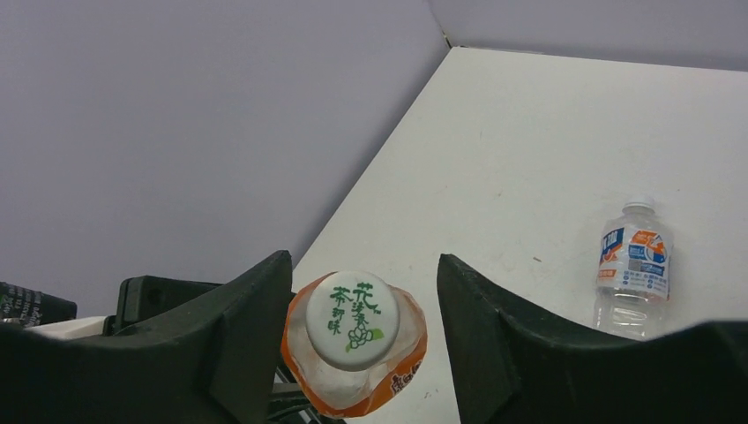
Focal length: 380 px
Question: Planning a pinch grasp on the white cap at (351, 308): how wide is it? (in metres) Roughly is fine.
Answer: 0.03 m or so.

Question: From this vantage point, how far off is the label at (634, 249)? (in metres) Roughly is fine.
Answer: I'd say 0.41 m.

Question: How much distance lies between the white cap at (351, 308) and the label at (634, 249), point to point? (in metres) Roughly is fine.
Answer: roughly 0.41 m

